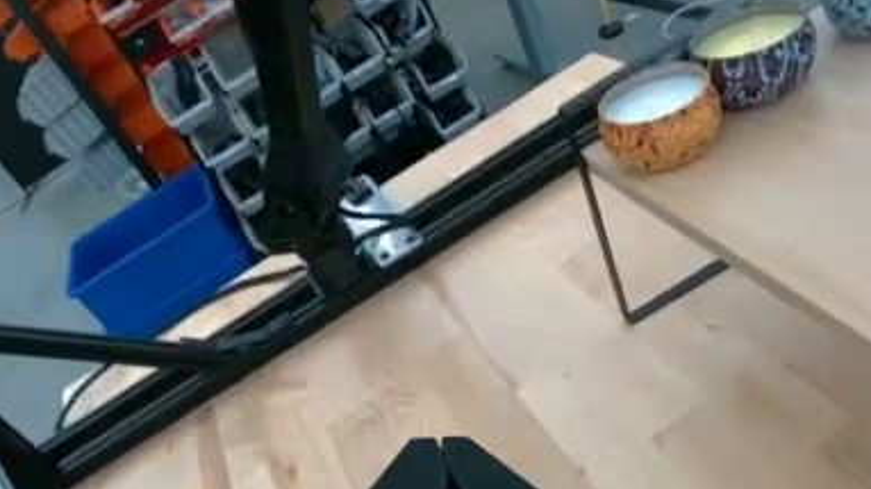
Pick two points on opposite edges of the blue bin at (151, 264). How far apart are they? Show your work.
Actual size ≈ 50.8 cm
Edge pixels: (86, 306), (230, 214)
Size in pixels = √((230 - 86)² + (306 - 214)²) = 171 px
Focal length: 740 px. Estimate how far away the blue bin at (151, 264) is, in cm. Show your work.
Depth = focal length · actual size / size in pixels = 740 · 50.8 / 171 = 219.8 cm
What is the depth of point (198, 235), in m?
2.20
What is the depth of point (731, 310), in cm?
50.8
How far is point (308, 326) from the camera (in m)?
0.72
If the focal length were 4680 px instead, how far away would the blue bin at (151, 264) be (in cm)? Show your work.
Depth = focal length · actual size / size in pixels = 4680 · 50.8 / 171 = 1390.3 cm
